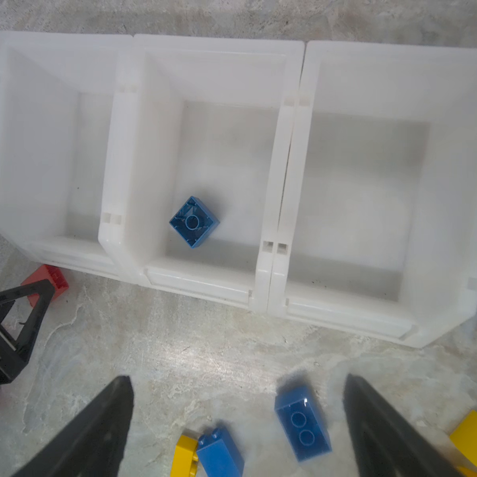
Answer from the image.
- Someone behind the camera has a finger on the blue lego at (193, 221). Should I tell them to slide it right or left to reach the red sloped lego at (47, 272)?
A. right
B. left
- B
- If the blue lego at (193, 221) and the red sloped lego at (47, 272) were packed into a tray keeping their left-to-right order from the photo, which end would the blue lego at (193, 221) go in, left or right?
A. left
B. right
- B
